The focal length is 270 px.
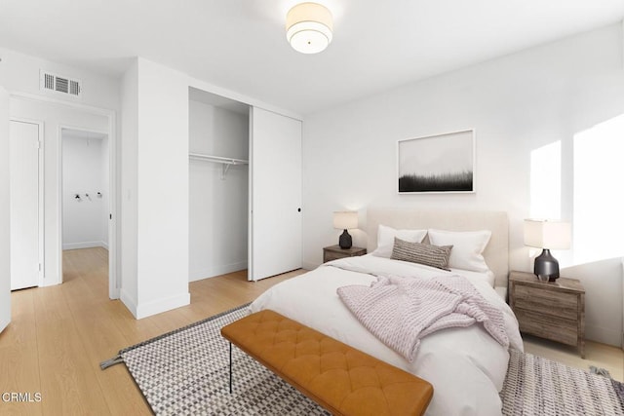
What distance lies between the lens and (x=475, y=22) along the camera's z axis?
2.20 metres

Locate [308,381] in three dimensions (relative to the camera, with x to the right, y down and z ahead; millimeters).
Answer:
(-15, 780, 1219)

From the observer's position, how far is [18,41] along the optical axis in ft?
8.12

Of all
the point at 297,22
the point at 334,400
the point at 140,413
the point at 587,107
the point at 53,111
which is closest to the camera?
the point at 334,400

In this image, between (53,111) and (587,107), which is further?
(53,111)

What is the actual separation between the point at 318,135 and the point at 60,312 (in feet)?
12.7

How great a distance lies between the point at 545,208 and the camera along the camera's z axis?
8.23ft

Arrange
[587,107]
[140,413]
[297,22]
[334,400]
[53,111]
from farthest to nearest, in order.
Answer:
[53,111], [587,107], [297,22], [140,413], [334,400]

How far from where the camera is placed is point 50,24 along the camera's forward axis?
2.23 metres

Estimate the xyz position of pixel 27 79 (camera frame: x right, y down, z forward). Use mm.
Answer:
(-2847, -1289, 2717)

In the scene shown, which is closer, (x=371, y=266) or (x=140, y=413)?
(x=140, y=413)

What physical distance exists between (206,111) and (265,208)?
171 centimetres

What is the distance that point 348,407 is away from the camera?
1.06 m

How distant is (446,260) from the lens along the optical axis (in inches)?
100

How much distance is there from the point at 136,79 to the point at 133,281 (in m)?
2.06

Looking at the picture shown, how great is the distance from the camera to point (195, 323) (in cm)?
259

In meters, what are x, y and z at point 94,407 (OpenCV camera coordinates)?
(-1.25, 1.15, 1.56)

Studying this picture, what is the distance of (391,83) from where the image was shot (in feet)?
11.0

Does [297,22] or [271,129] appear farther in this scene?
[271,129]

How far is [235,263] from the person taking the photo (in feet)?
14.8

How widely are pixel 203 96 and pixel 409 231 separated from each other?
126 inches

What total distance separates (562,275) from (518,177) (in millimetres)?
955

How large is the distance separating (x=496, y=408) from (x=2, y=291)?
12.2ft
